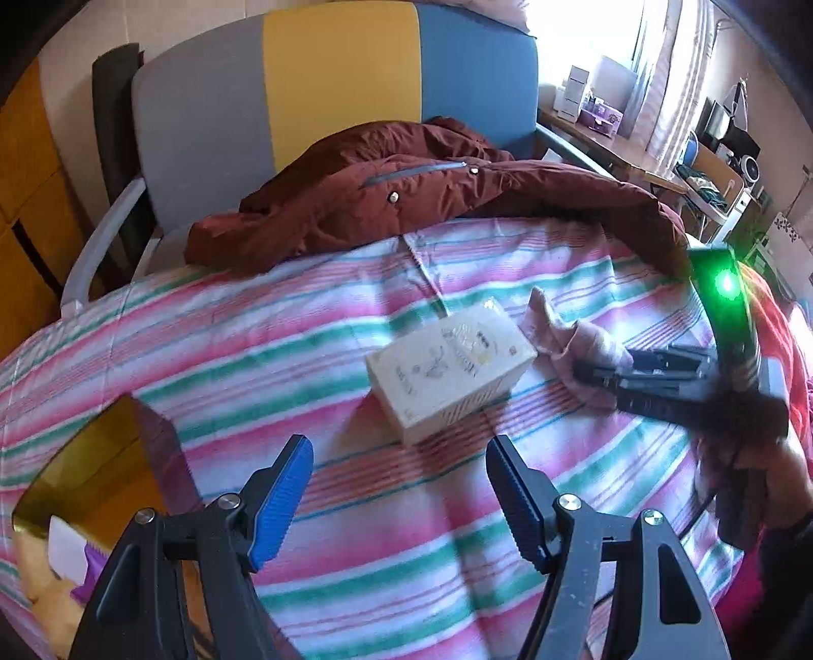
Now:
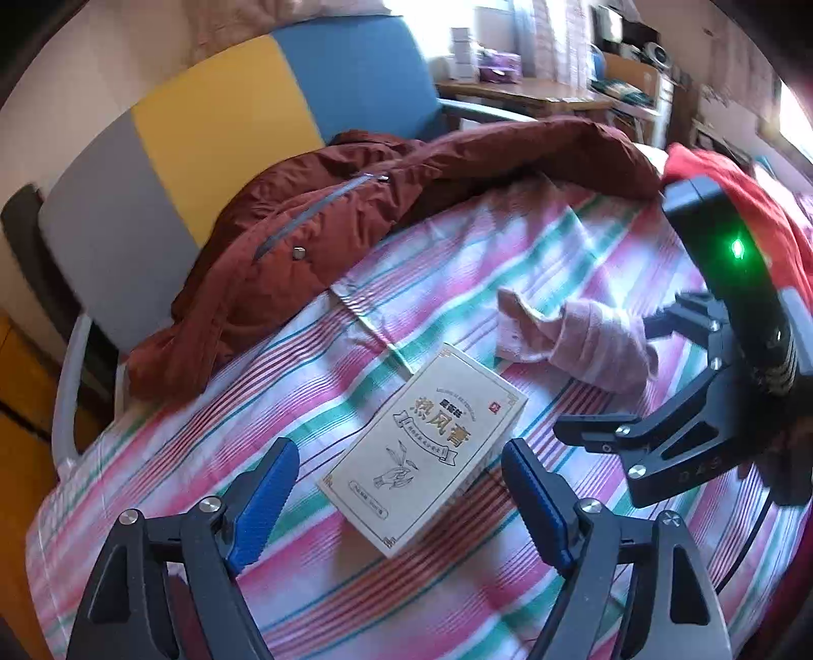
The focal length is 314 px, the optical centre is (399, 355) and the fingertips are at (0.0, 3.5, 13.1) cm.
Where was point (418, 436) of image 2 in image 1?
[455, 348]
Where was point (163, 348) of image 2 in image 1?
[247, 223]
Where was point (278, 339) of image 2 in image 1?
[347, 256]
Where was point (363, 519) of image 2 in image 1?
[394, 392]
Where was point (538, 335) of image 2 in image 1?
[549, 334]
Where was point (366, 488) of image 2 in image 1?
[405, 370]
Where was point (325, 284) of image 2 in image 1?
[401, 230]
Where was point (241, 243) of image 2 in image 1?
[354, 170]
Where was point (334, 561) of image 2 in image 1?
[337, 439]
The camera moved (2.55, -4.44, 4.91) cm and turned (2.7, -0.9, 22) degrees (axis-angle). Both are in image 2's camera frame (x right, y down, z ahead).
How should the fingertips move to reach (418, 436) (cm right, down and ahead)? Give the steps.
In image 1: (455, 348)
Lens distortion: small
Corrected for the turn = (455, 348) rotated by (-2.7, 0.9, -22) degrees = (456, 341)
Disparity in y = 341 - 436 = -95 px
Pixels from centre = 341 - 355 = -14 px
Depth = (focal length * move down - pixels from centre * move ahead) / disparity = (314 * (-4.44) - (-14) * 4.91) / (-95) = (-1394.16 - (-68.74)) / (-95) = -1325.42 / (-95) = 14.0 cm
Right of the camera = (x - centre x) * depth / focal length = (418 - 399) * 14.0 / 314 = 0.8 cm
Down from the camera = (y - centre y) * depth / focal length = (436 - 355) * 14.0 / 314 = 3.6 cm
Offset = (right, down, depth) - fingertips = (0.8, 3.6, 14.0) - (0.0, 3.5, 13.1) = (0.8, 0.1, 0.9) cm
Between the fingers? maybe
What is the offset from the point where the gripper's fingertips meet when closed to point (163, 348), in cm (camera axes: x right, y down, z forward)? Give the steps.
In image 1: (247, 223)
Lens distortion: too large to triangulate
Depth by eye: about 19.5 cm
Right of the camera: about -18.5 cm
Down from the camera: about -0.6 cm
Offset = (right, down, depth) - fingertips = (-18.5, -0.6, 19.5) - (0.0, 3.5, 13.1) = (-18.5, -4.1, 6.4) cm
Between the fingers? no
